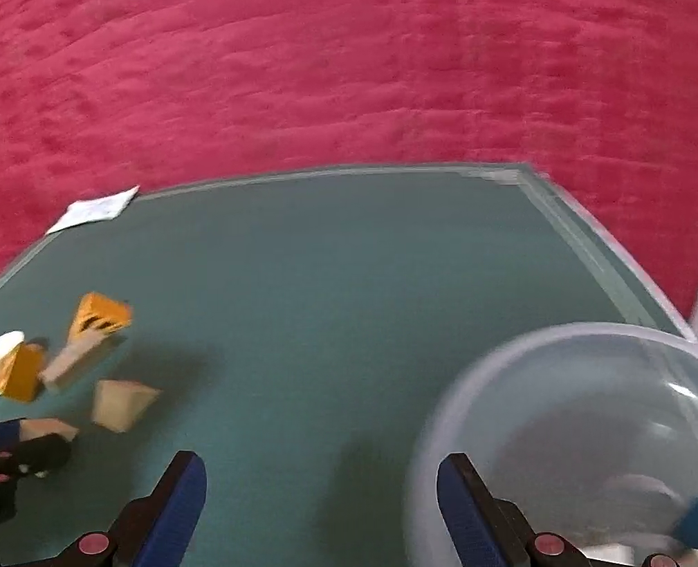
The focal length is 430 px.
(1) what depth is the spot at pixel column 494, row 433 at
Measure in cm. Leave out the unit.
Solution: 19.1
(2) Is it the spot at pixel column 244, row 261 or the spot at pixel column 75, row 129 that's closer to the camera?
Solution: spot at pixel column 244, row 261
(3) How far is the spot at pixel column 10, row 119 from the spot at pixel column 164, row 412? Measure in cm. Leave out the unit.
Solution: 80.1
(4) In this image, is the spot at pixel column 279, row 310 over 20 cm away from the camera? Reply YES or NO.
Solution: YES
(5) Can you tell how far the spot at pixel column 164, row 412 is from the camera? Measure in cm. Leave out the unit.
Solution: 23.1
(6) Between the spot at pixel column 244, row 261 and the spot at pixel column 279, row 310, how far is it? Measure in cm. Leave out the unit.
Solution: 9.7
